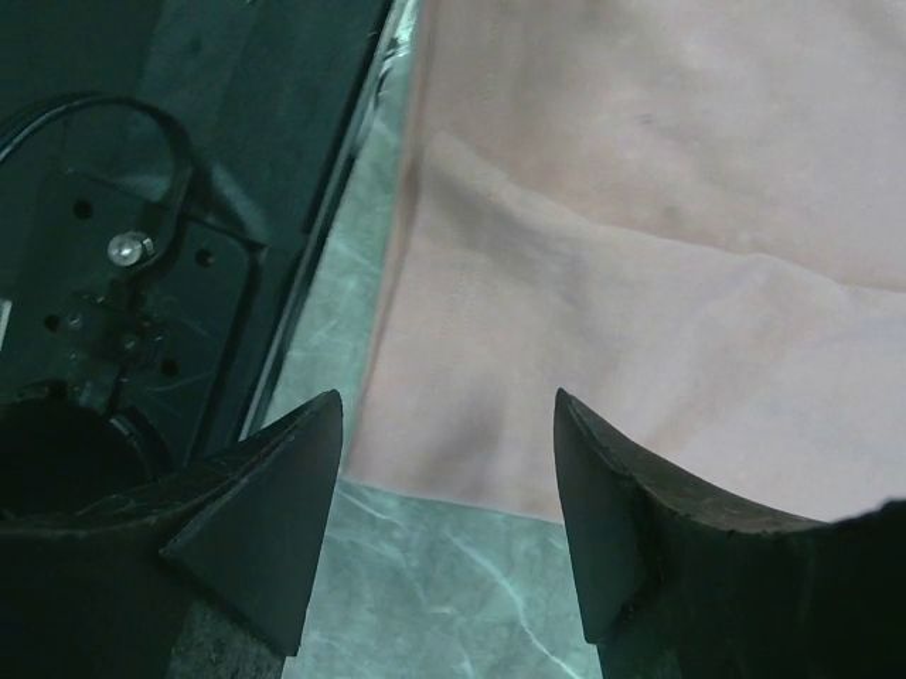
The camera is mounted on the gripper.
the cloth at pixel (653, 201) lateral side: right
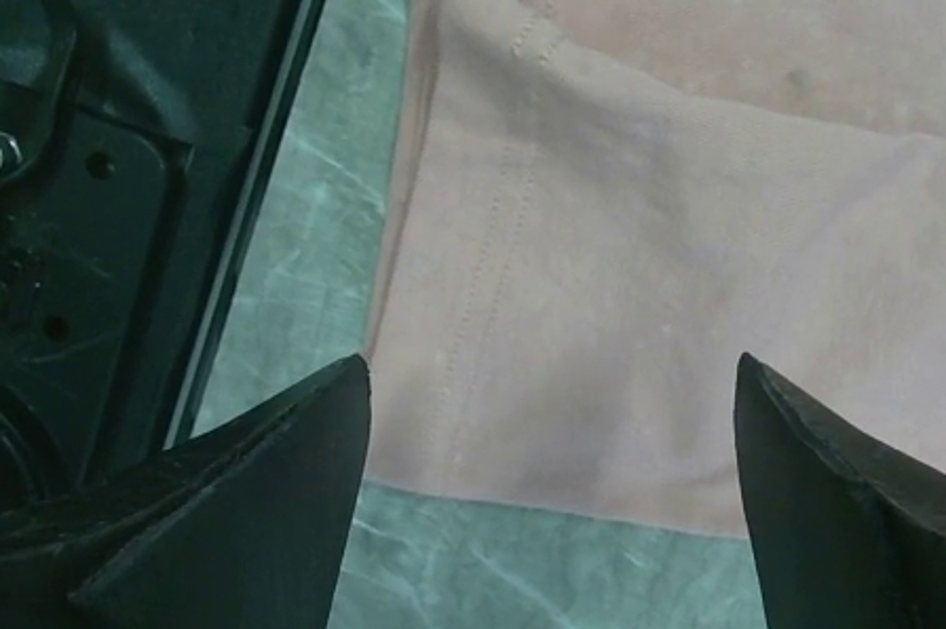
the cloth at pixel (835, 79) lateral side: right
